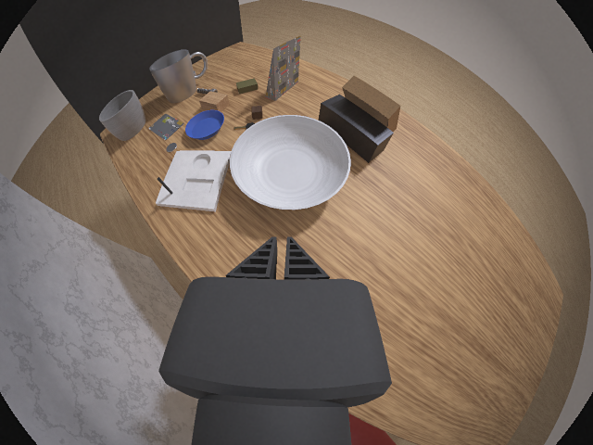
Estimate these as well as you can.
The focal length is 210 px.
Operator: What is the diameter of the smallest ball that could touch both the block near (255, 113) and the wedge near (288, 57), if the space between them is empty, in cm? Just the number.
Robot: 5
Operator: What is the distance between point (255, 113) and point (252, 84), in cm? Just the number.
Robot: 11
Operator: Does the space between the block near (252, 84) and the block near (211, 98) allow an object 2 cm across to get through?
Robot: yes
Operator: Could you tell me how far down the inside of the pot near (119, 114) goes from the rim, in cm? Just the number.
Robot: 8
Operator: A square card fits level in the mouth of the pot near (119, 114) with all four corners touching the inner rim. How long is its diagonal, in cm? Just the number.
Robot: 9
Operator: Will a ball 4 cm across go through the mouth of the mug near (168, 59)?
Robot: yes
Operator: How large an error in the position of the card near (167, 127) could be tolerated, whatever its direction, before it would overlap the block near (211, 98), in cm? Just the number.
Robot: 5
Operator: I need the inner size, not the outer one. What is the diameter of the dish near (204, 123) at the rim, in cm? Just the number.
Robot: 8
